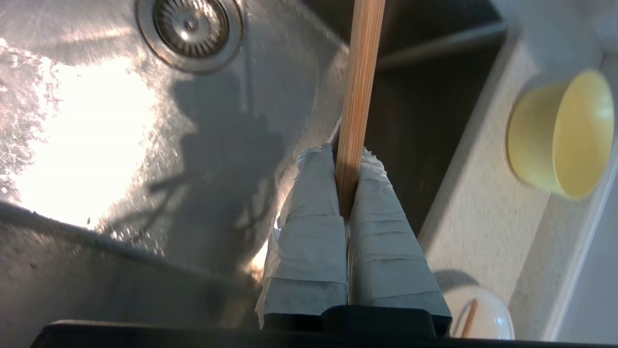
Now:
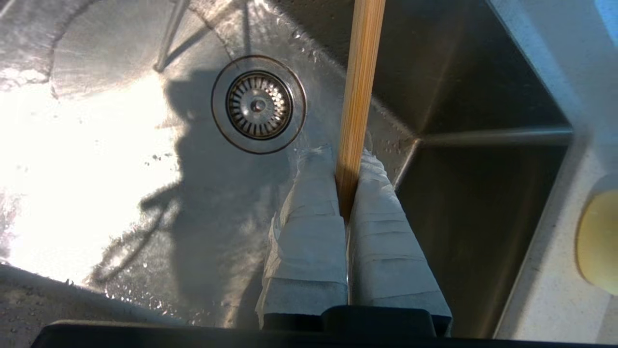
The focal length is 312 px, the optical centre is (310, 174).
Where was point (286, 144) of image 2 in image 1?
[226, 62]
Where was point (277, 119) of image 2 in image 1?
[213, 37]
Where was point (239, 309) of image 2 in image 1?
[181, 232]
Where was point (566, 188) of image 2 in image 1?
[496, 82]
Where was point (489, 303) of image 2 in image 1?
[419, 200]
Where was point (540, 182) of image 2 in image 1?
[473, 81]
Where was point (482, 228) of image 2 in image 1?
[419, 135]
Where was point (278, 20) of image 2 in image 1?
out of view
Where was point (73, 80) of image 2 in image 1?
out of view
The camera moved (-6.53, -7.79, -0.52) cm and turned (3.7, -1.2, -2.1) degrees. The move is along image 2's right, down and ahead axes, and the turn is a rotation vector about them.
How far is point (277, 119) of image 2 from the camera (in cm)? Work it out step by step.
Match in image 1: (213, 37)
Lens distortion: small
With the camera's turn undone = (213, 37) rotated by (-3.7, 1.2, 2.1) degrees = (227, 58)
Parallax in y = 58 - 119 = -61 px
Pixels from centre = 58 - 174 = -116 px
Depth = (focal length * move down - pixels from centre * move ahead) / parallax = (312 * (-7.79) - (-116) * (-0.52)) / (-61) = (-2430.48 - 60.32) / (-61) = -2490.8 / (-61) = 40.8 cm
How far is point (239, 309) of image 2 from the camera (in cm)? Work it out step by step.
Match in image 1: (181, 232)
Lens distortion: small
With the camera's turn undone = (181, 232) rotated by (-3.7, 1.2, 2.1) degrees = (184, 248)
Parallax in y = 248 - 309 = -61 px
Pixels from centre = 248 - 174 = 74 px
Depth = (focal length * move down - pixels from centre * move ahead) / parallax = (312 * (-7.79) - 74 * (-0.52)) / (-61) = (-2430.48 - (-38.48)) / (-61) = -2392 / (-61) = 39.2 cm
